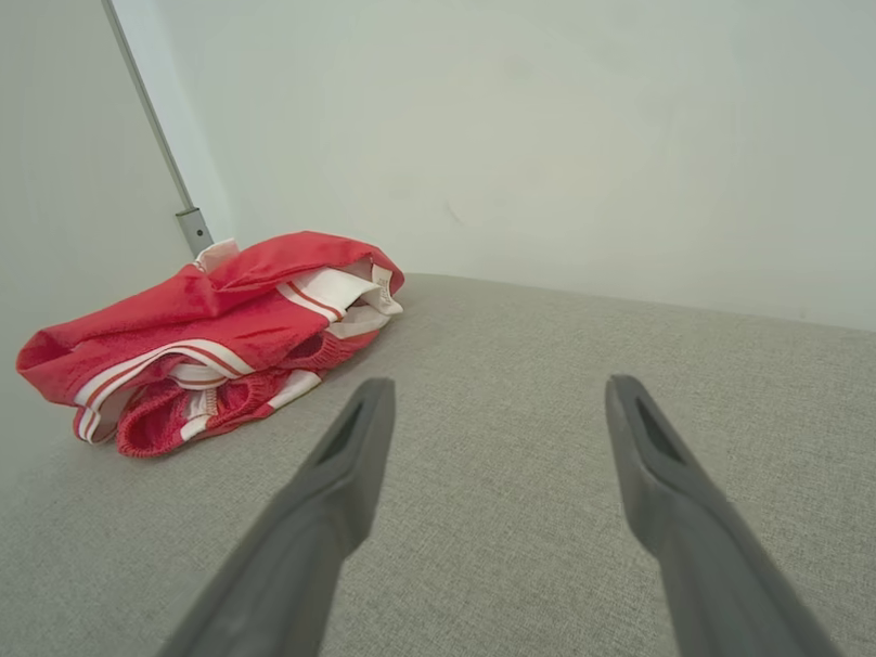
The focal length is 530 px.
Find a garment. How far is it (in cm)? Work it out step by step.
Location: (193, 357)
Opposite edges: (183, 267), (256, 417)
Span in the image = sqrt((256 - 183)^2 + (417 - 267)^2) = 167 px
Real span ≈ 11.4 cm
Depth = focal length * real span / span in the image = 530 * 11.4 / 167 = 36.2 cm
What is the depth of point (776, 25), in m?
0.42
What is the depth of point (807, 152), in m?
0.45
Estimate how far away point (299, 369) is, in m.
0.36
